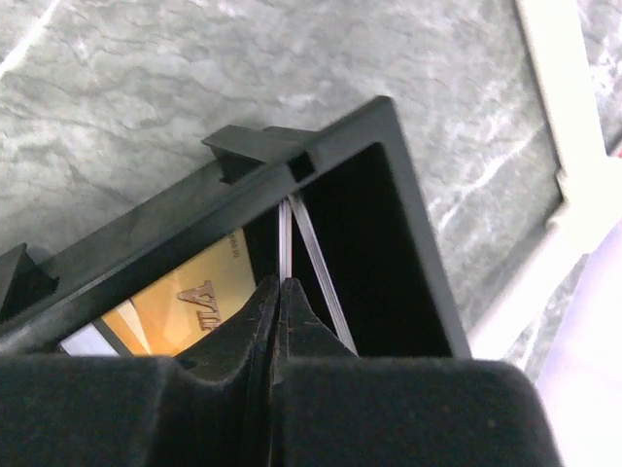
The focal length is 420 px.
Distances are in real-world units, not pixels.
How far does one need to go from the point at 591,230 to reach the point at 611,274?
0.133m

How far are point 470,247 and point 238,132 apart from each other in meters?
0.182

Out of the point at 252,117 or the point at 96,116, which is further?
the point at 252,117

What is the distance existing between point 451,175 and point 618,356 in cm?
25.8

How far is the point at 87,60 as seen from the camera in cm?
14.8

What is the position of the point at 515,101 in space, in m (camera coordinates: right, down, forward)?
(0.125, -0.081, 0.261)

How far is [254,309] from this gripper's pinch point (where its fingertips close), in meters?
0.042

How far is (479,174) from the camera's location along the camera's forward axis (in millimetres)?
263

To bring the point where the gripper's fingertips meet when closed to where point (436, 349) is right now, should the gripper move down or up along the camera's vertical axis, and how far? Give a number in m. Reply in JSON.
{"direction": "down", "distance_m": 0.026}

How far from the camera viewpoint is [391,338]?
18.0cm

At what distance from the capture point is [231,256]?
164 mm

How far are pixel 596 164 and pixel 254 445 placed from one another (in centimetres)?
30.0

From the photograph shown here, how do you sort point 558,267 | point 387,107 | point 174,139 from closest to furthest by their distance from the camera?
1. point 387,107
2. point 174,139
3. point 558,267

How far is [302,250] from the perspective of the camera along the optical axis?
6.16 inches

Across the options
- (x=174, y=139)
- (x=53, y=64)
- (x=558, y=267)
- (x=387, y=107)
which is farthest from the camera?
(x=558, y=267)

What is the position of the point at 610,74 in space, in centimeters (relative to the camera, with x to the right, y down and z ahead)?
(21.2, -11.2, 30.2)

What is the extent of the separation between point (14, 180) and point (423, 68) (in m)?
0.193

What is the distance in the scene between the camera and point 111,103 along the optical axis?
155 mm

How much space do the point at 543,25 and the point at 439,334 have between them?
7.40 inches

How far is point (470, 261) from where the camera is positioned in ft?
0.927

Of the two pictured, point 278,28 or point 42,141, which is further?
point 278,28

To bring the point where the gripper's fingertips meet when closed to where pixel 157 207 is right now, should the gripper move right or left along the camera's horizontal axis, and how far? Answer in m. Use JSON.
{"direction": "left", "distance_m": 0.046}

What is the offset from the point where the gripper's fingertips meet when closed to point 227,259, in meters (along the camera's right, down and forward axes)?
(-0.022, -0.008, 0.015)

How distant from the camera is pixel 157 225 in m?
0.138

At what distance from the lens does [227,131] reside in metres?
0.168

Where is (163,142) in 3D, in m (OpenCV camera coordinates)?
(-0.060, -0.037, 0.168)

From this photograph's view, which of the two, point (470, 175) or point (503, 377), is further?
point (470, 175)
